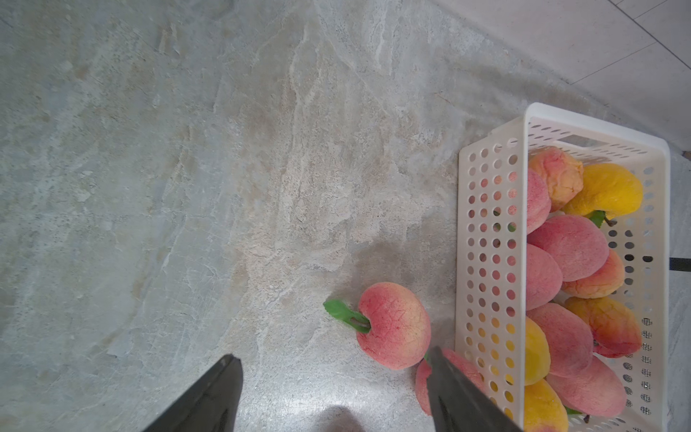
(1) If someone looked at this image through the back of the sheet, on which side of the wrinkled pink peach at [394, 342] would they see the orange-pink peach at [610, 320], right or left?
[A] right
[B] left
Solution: [B] left
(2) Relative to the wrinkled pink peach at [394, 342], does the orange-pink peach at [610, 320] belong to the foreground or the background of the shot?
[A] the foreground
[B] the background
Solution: [B] the background
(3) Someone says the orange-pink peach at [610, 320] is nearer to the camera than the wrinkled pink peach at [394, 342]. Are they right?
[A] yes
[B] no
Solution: [B] no
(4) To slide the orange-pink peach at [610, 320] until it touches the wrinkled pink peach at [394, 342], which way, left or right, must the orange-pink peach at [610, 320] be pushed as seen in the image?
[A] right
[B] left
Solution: [B] left
